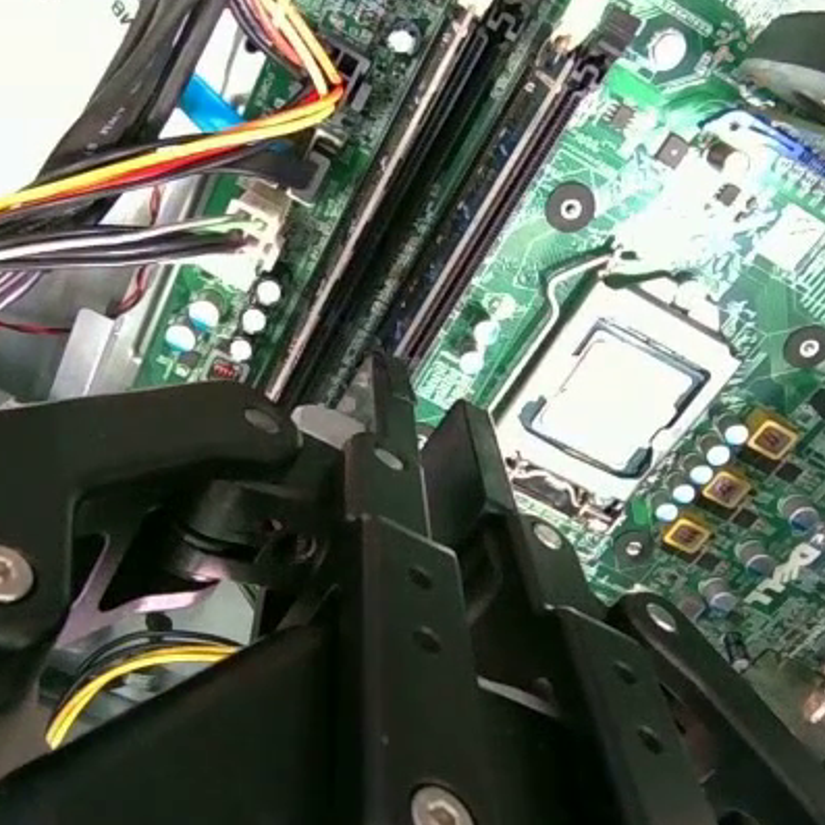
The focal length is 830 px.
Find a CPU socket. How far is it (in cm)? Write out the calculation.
Location: (630, 370)
Edges: (552, 473), (675, 308)
Size in pixels = √((675 - 552)² + (473 - 308)²) = 206 px
Actual size ≈ 5.5 cm
Depth = focal length · actual size / size in pixels = 830 · 5.5 / 206 = 22.2 cm
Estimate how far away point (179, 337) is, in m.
0.219
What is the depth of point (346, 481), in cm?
11.0
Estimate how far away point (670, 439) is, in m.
0.226
